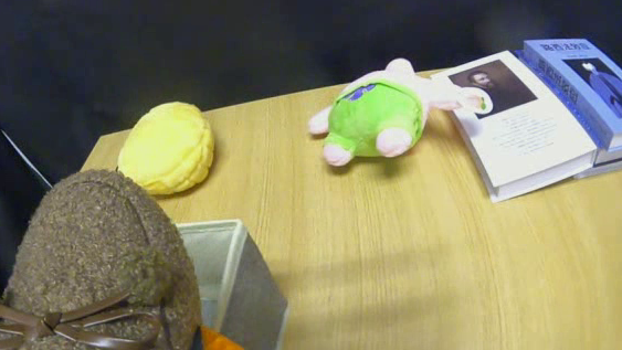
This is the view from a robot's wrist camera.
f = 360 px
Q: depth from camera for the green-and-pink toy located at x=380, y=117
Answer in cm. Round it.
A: The camera is 42 centimeters from the green-and-pink toy located at x=380, y=117.
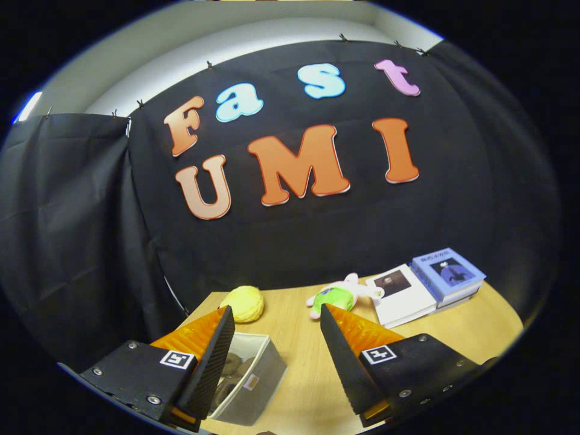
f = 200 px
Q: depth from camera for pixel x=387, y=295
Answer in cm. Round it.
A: The camera is 49 centimeters from pixel x=387, y=295.
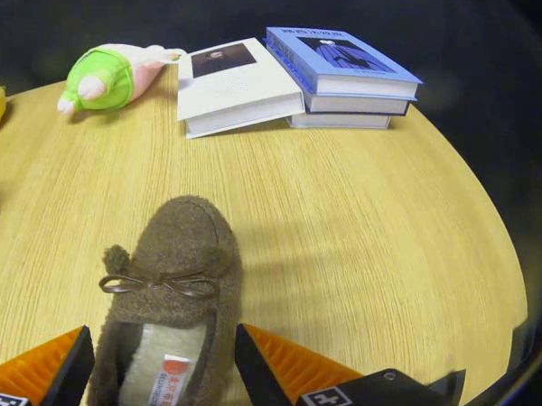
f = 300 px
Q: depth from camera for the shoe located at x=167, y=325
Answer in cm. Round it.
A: The camera is 15 centimeters from the shoe located at x=167, y=325.
